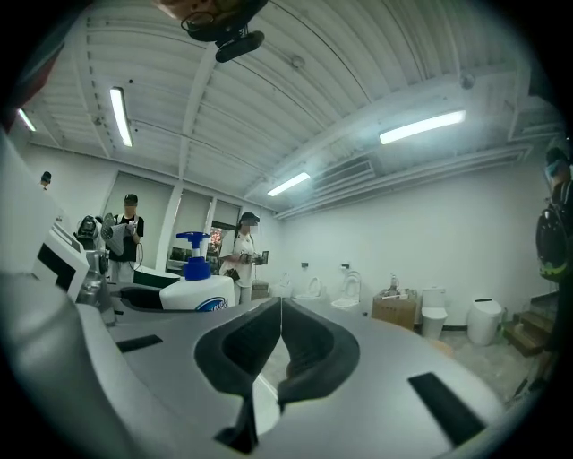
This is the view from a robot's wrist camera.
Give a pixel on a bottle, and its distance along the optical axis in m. (199, 289), 0.12 m
